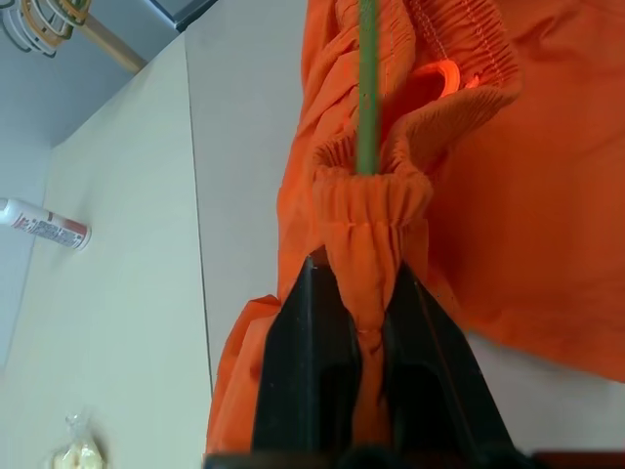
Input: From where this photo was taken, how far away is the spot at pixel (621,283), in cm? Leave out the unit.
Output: 17.3
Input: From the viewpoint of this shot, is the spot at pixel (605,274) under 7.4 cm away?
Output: no
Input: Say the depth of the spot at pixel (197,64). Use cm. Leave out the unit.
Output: 56.5
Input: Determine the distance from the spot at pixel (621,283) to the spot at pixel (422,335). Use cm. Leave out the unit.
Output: 16.6
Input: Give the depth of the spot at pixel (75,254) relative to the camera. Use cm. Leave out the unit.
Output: 54.5
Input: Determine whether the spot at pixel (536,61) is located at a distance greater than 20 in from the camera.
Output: no
